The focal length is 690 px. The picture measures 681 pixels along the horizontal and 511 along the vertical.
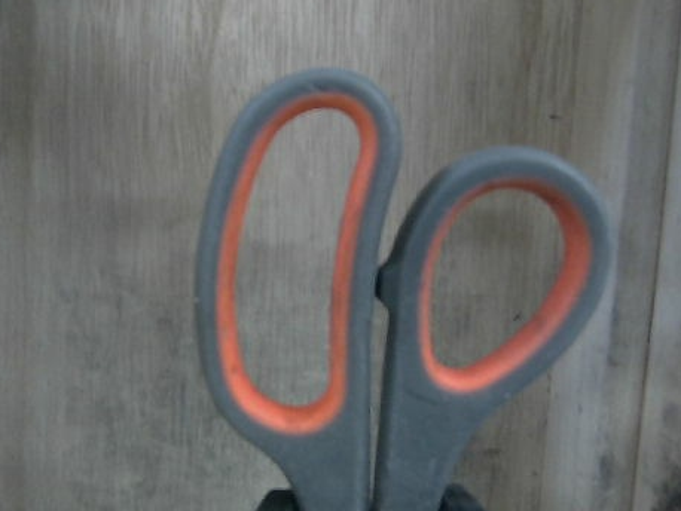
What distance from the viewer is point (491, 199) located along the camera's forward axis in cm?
20.1

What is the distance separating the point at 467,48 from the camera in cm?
19.4

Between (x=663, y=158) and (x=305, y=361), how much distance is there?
0.363 feet

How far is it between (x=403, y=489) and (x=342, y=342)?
0.111 feet

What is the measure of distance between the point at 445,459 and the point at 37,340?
0.128 meters

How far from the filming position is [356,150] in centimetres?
19.7

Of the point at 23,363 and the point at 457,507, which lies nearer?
the point at 457,507

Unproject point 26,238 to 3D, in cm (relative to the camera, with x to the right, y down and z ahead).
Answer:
(-9.2, -0.5, 19.8)

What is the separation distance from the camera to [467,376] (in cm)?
14.1

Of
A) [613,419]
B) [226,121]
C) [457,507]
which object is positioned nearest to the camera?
[457,507]

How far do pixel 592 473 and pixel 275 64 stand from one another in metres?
0.137

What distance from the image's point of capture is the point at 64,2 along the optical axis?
190 mm

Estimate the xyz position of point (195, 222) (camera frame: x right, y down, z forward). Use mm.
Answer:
(-42, -10, 198)

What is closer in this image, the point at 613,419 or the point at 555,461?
the point at 613,419

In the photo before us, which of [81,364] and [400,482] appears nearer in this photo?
[400,482]

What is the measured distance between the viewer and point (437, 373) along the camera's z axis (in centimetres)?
13.9

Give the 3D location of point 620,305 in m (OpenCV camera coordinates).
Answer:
(0.070, 0.012, 0.175)

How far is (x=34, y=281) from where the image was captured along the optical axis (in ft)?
0.654

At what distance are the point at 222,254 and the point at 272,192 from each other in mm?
61

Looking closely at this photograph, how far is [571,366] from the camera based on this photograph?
0.193m

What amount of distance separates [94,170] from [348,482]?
0.116m

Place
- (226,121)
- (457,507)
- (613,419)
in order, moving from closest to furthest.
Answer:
(457,507), (613,419), (226,121)

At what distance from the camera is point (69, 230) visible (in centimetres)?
19.8
